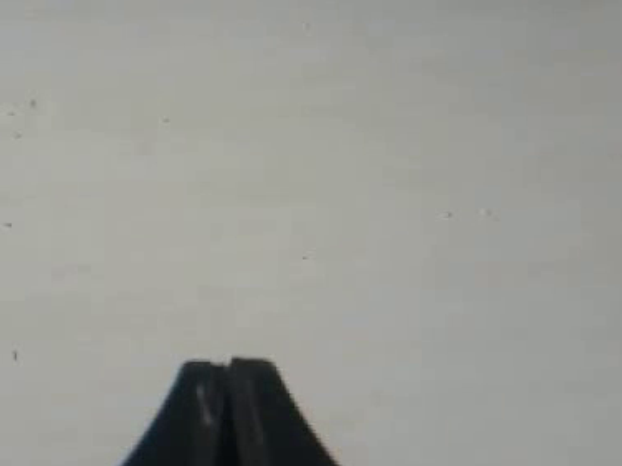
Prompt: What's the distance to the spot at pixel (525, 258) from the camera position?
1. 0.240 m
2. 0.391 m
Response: 2.

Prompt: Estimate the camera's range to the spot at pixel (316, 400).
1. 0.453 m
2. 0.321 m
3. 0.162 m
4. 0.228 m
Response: 2.

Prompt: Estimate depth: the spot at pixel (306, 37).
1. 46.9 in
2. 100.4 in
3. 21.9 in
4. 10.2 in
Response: 3.

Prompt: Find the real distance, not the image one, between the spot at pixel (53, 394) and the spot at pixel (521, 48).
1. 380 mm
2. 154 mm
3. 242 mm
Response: 1.

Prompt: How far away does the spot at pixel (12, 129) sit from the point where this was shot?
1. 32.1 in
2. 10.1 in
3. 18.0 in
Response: 3.

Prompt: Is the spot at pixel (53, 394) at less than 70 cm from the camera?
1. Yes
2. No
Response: 1.

